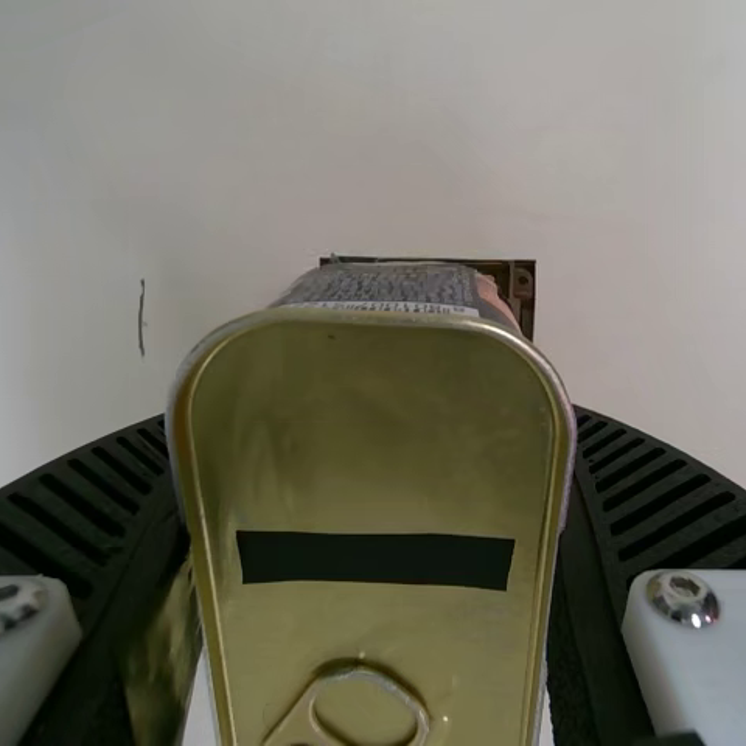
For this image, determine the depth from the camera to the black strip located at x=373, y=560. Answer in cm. About 9.6 centimeters
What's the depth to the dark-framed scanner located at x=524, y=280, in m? About 0.160 meters
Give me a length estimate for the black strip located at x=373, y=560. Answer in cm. About 4.2 centimeters
